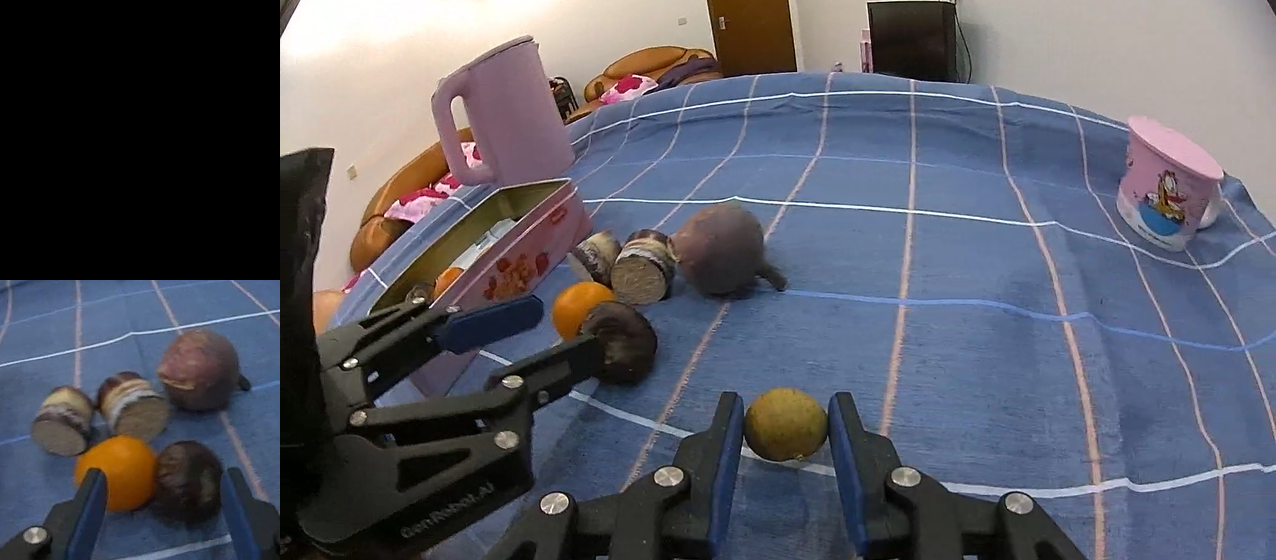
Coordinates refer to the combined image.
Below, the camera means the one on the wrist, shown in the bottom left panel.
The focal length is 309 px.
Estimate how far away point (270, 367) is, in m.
0.216
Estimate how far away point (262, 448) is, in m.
0.164
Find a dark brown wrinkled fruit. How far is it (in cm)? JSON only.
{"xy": [187, 479], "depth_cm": 12.3}
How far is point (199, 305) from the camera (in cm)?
29.5
